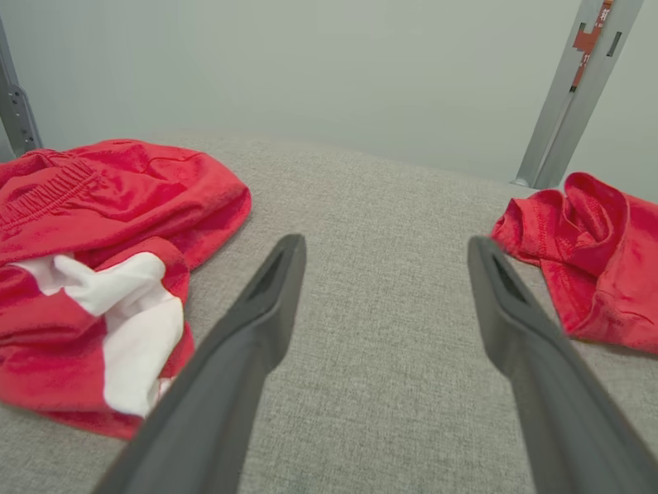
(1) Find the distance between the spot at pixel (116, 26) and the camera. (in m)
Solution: Around 0.701 m.
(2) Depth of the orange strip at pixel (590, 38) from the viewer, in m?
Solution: It's about 0.535 m away.
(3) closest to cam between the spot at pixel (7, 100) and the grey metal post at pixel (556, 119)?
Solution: That would be the grey metal post at pixel (556, 119).
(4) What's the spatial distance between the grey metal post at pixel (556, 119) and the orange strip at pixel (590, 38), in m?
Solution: Roughly 0.125 m.
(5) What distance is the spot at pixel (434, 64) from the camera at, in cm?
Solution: I'd say 61.3 cm.
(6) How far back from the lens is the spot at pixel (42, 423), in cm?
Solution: The camera is 17.7 cm from the spot at pixel (42, 423).
